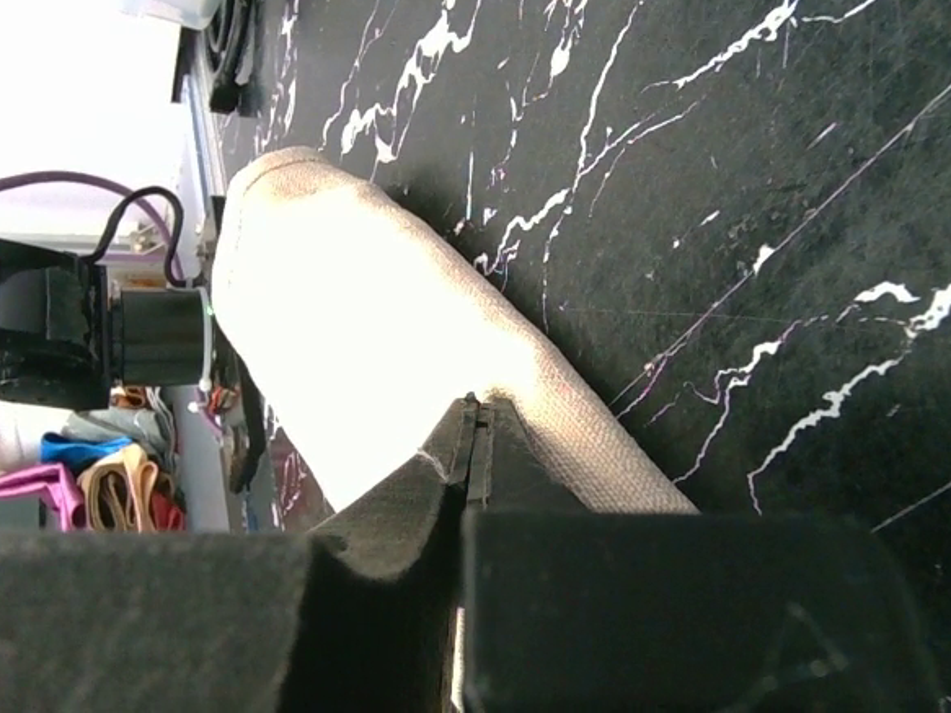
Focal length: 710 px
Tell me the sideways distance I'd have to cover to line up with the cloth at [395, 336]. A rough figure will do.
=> left: 2 cm
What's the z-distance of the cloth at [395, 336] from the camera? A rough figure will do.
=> 17 cm
